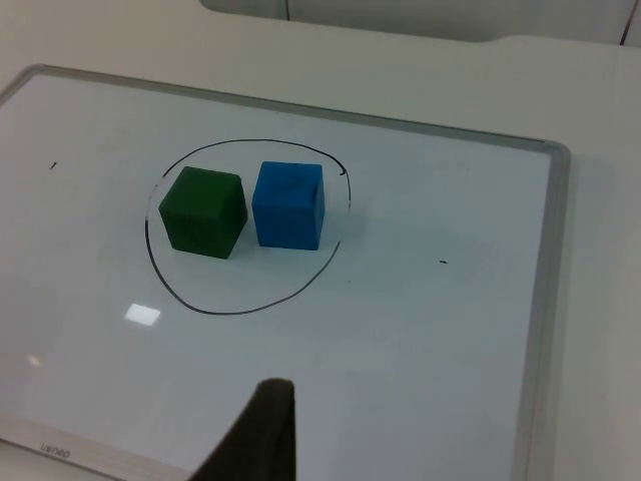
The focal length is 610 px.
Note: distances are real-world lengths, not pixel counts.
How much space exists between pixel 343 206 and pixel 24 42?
0.485 metres

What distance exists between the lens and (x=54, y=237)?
20.42 inches

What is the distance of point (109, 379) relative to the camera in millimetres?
426

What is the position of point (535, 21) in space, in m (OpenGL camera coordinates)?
(0.244, 0.267, -0.696)

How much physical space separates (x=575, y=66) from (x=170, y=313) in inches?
19.42

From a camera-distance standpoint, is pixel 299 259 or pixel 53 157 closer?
pixel 299 259

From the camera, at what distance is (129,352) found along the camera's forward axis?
0.440 m

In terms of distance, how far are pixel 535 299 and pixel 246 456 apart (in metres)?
0.402

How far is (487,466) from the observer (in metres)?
0.372

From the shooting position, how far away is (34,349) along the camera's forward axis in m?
0.446

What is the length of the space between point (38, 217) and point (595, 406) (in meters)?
0.463

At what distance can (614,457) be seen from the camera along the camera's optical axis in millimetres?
375

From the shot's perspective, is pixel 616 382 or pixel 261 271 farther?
pixel 261 271

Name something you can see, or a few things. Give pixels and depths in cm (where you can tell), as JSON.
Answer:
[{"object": "ring", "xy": [215, 306]}, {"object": "blue cube", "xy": [288, 205], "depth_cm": 45.3}, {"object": "green cube", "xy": [202, 210], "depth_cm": 45.8}]

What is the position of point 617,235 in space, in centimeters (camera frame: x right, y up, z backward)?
(23.8, 1.8, -49.3)

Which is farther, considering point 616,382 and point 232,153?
point 232,153

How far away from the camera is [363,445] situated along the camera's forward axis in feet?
1.262

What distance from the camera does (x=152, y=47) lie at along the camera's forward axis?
71.9 cm
